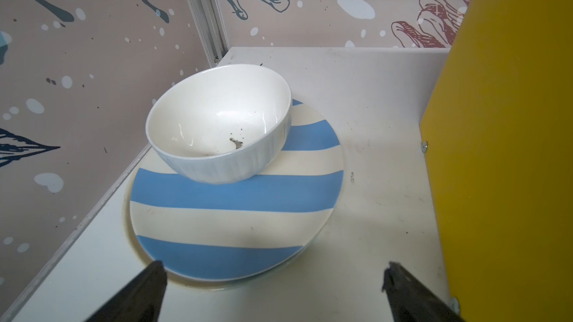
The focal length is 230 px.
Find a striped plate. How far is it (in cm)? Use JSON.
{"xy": [219, 233], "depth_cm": 18.2}
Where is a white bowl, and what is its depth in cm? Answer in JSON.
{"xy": [228, 105], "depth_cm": 23.7}
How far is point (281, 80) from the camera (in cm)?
19.9
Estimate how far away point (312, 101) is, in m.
0.300
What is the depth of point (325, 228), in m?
0.188
